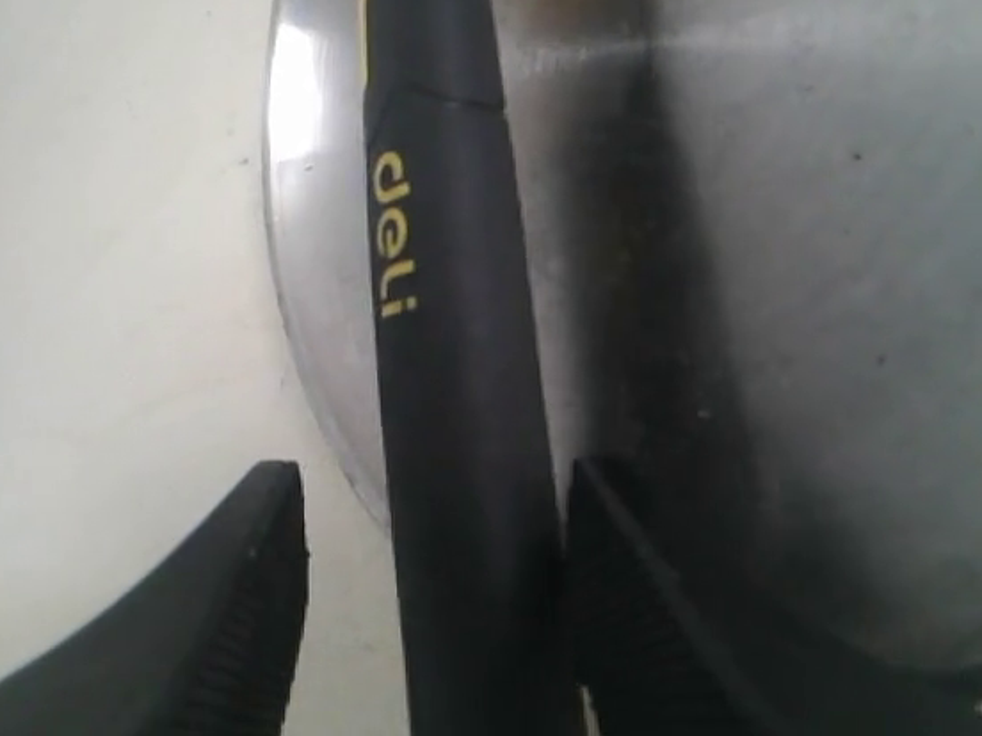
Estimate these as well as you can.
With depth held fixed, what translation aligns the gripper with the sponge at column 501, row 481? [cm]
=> There isn't a sponge in this view.
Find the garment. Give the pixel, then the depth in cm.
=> I don't see any garment in this image.
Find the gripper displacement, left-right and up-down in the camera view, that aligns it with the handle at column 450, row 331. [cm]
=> 0.2 centimetres to the right and 2.6 centimetres up in the gripper frame.
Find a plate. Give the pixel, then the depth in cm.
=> column 749, row 242, 12.9 centimetres
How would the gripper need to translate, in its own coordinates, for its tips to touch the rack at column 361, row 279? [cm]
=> This photo doesn't show any rack.
